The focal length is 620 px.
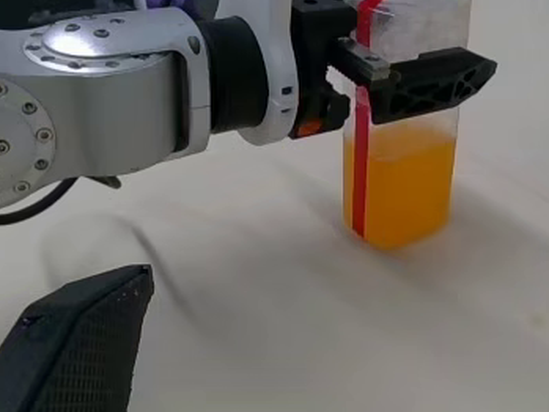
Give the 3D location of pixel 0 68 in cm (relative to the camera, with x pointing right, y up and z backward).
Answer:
(-9.3, 4.6, -21.4)

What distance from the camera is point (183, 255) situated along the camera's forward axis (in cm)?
35.4

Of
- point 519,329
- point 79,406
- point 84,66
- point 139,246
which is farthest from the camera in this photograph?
point 139,246

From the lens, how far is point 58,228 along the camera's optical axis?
0.386 meters

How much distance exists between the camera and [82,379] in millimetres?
74

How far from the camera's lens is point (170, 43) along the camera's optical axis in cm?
23.6

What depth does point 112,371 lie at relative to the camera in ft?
0.272

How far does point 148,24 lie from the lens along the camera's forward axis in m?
0.245

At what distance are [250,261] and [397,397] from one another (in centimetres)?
12.0

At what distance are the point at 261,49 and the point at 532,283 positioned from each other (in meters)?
0.182

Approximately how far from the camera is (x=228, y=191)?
1.346 feet

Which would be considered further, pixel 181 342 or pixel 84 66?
pixel 181 342

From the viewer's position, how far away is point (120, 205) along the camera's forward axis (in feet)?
1.323

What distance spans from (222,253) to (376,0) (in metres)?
0.162

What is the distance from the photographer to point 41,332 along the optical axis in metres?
0.074

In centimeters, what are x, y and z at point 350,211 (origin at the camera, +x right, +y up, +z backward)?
(4.2, -0.4, -35.0)

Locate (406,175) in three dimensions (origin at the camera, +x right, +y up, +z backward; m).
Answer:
(0.068, 0.016, -0.321)

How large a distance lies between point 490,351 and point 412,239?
0.088 metres

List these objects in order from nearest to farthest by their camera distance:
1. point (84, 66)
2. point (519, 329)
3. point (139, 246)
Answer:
point (84, 66) < point (519, 329) < point (139, 246)

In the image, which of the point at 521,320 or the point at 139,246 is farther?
the point at 139,246

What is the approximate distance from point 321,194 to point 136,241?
0.119 m

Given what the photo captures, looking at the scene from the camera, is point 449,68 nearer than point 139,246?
Yes

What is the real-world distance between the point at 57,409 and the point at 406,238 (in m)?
0.294
